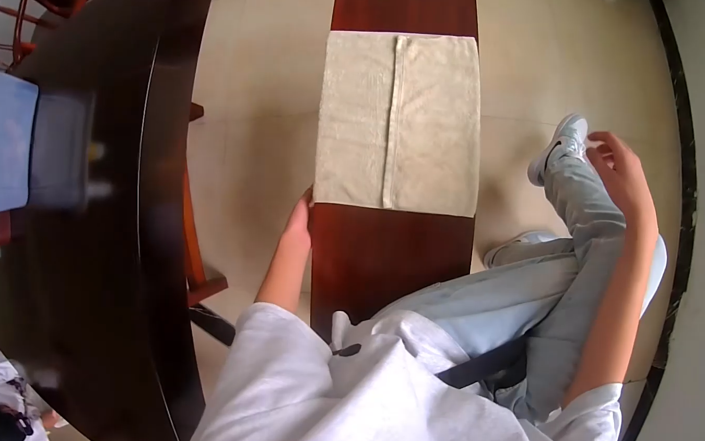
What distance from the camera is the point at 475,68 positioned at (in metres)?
0.509

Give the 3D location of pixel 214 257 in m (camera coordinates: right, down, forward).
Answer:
(-0.519, 0.135, 1.127)

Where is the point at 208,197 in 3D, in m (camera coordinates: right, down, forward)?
(-0.537, -0.088, 1.119)

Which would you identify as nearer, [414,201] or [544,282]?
[544,282]

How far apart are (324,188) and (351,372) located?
1.093 ft

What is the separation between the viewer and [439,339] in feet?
1.306

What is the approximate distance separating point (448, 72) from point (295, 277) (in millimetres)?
447

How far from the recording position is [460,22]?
0.507m

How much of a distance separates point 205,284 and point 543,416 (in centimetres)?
102.3

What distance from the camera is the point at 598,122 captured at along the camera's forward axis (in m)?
0.811

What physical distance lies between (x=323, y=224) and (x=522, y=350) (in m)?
0.403

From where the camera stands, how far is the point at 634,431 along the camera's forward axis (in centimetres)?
80.7

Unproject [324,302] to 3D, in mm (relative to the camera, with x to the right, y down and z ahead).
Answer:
(-54, 156, 603)

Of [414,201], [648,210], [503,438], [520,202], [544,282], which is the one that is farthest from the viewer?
[520,202]

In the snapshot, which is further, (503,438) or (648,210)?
(648,210)

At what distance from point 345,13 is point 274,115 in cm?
56.4

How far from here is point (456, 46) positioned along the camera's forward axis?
511 mm

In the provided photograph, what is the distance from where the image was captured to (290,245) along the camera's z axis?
55.2cm

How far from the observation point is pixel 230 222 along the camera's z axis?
1.109 meters

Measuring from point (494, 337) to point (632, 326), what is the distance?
0.194 metres

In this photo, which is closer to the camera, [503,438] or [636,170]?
[503,438]

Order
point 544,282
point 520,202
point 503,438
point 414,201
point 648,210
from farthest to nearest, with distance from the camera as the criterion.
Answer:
point 520,202
point 414,201
point 544,282
point 648,210
point 503,438

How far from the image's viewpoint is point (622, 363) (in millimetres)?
265
